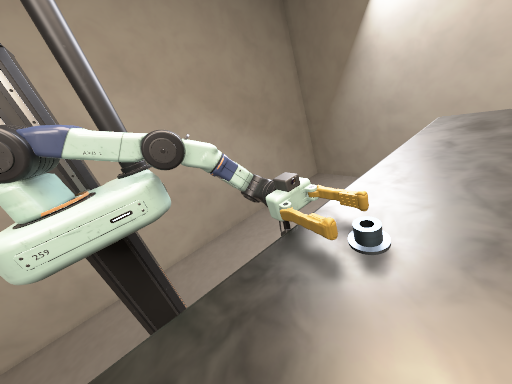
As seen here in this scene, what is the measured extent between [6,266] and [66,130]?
20.7 cm

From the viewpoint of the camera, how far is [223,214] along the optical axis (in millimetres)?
1888

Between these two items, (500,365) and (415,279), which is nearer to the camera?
(500,365)

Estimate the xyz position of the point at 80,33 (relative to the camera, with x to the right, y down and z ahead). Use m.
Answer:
(-1.043, -0.942, 1.170)

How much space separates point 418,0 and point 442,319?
6.031 feet

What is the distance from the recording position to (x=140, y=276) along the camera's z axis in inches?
21.82

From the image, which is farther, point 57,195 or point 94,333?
point 94,333

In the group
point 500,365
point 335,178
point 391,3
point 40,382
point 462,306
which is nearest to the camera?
point 500,365

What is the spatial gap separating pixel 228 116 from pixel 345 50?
111.3 centimetres

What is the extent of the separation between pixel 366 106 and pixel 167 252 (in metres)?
2.110

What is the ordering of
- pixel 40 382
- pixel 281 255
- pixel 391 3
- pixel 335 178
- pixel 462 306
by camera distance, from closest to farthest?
pixel 462 306, pixel 281 255, pixel 40 382, pixel 391 3, pixel 335 178

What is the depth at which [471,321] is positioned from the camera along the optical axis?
152 millimetres

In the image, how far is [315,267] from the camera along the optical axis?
0.797 ft

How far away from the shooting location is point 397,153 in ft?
1.514

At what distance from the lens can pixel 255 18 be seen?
1.743 metres

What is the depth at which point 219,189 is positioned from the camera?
1822 millimetres

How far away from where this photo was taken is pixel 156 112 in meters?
1.448

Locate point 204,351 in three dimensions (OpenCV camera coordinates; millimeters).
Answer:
(-51, 157, 194)

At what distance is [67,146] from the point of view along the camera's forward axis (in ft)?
1.002

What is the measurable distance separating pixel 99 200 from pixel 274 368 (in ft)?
1.098

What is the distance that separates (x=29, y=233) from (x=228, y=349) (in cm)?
31.8

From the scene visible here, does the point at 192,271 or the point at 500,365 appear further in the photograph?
the point at 192,271

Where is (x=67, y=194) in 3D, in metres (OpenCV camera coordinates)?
(-0.357, 0.005, 0.373)
